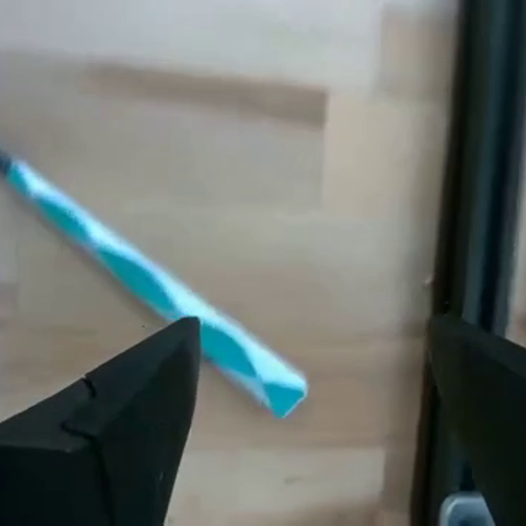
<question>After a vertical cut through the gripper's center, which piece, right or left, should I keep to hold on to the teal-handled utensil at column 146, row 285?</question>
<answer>left</answer>
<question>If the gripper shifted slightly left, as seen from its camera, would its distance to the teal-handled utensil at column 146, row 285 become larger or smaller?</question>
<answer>smaller</answer>
